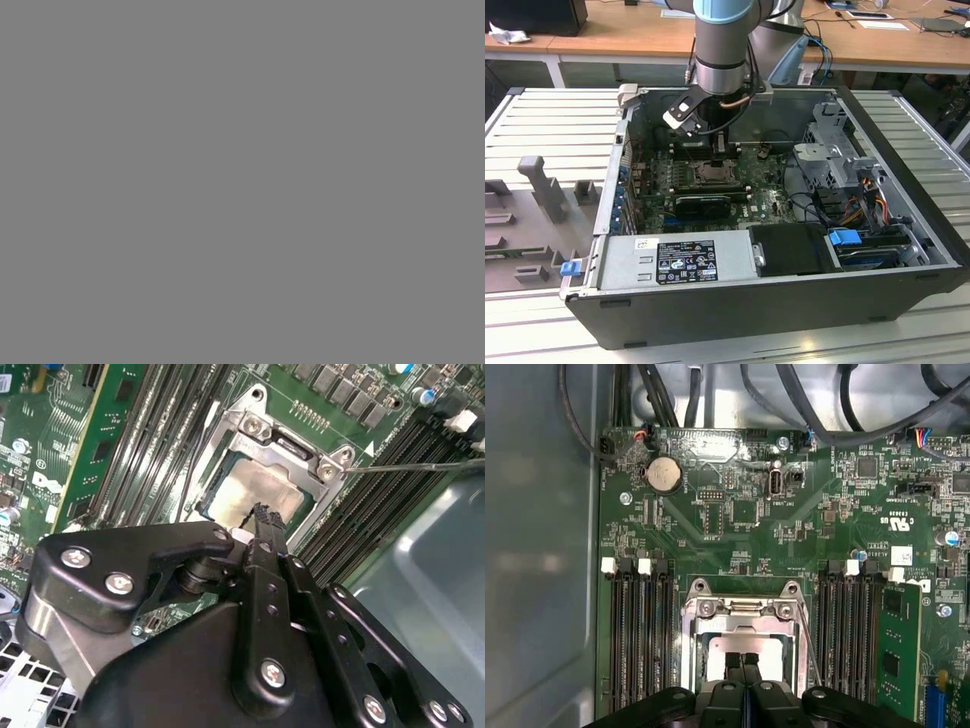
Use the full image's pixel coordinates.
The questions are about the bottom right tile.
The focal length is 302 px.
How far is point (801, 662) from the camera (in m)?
0.180
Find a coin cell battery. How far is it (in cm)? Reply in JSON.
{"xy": [664, 474], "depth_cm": 17.6}
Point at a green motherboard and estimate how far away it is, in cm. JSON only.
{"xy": [734, 515], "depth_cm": 18.2}
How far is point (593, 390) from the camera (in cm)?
17.4
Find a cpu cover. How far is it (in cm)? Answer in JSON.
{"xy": [688, 640], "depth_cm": 18.0}
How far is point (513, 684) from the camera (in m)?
0.116
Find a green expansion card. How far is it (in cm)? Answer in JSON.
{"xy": [901, 651], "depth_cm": 15.6}
